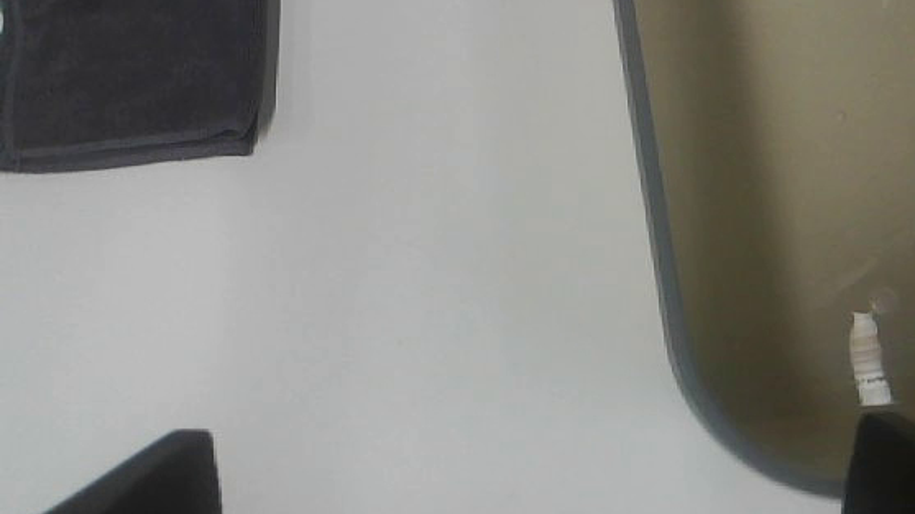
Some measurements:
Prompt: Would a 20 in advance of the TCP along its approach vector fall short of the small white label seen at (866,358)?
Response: no

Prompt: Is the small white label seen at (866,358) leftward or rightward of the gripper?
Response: right

